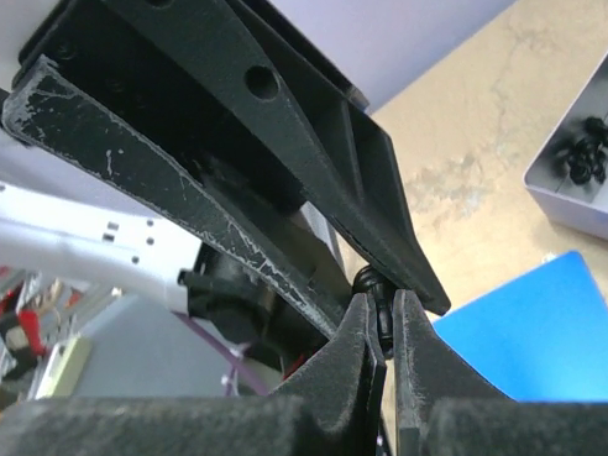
From the viewpoint of this shot, is the spot at column 156, row 382 under 20 inches away? Yes or no?
No.
From the viewpoint of this shot, is the spot at column 214, row 26 under 10 inches away? Yes or no?
Yes.
From the viewpoint of this shot, is the spot at column 188, row 146 under 20 inches away? Yes or no?
Yes.
From the viewpoint of this shot, is the spot at column 371, row 333 under 7.2 inches away? Yes or no?
Yes.
From the viewpoint of this shot, is the spot at column 255, row 440 under 0.57 inches away? Yes or no?
No.
From the viewpoint of this shot, is the spot at column 135, row 391 under 40 inches away? Yes or no?
Yes.
need distance the spot at column 571, row 30 to the spot at column 255, row 440
Reply in plain English.
~23.2 inches
